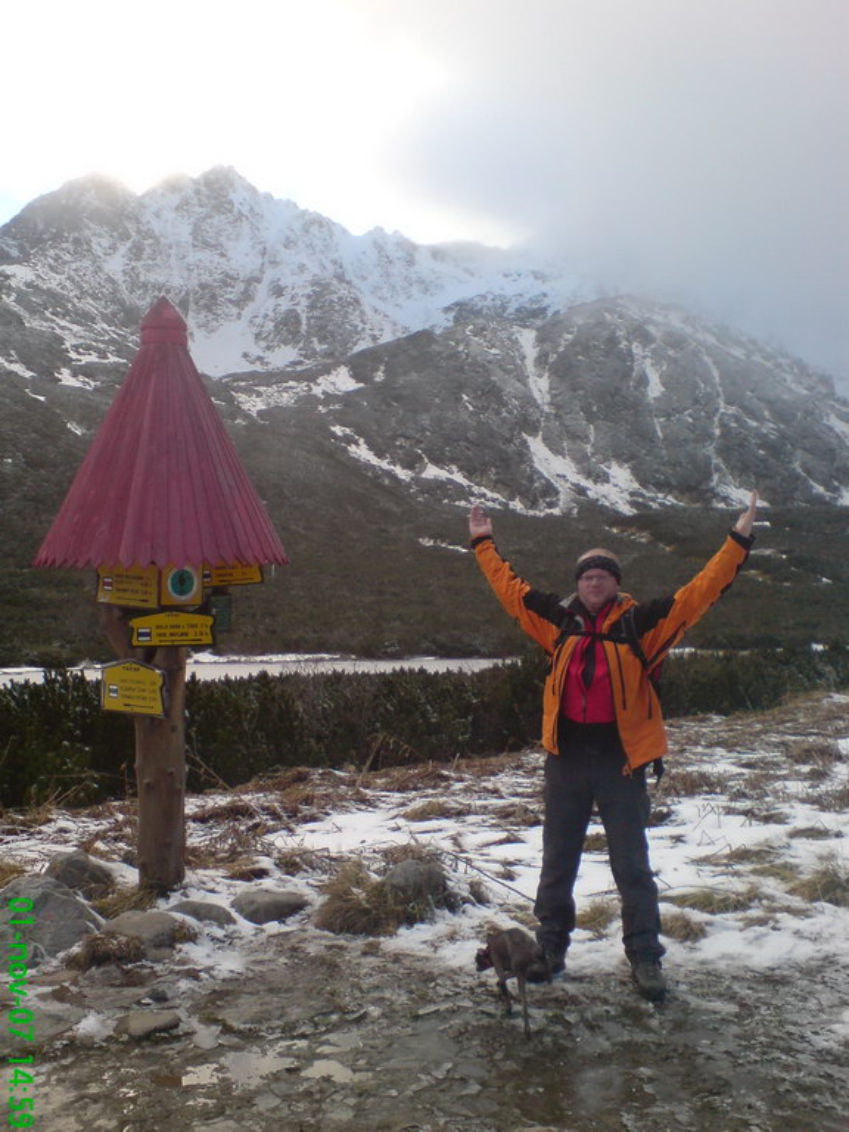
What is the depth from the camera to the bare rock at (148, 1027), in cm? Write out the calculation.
Opposite edges: (116, 1032), (180, 1015)
Actual span parallel to the image plane ≈ 21.4 cm
Span in the image = sqrt((180 - 116)^2 + (1032 - 1015)^2) = 66 px
Focal length ≈ 850 px
Distance = focal length * actual span / span in the image = 850 * 21.4 / 66 = 275.6 cm
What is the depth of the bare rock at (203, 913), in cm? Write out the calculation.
Opposite edges: (173, 905), (236, 921)
Actual span parallel to the image plane ≈ 27.8 cm
Span in the image = sqrt((236 - 173)^2 + (921 - 905)^2) = 65 px
Distance = focal length * actual span / span in the image = 850 * 27.8 / 65 = 363.5 cm
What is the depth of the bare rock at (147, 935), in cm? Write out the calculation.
Opposite edges: (103, 930), (178, 930)
Actual span parallel to the image plane ≈ 30.0 cm
Span in the image = 178 - 103 = 75 px
Distance = focal length * actual span / span in the image = 850 * 30.0 / 75 = 340.0 cm
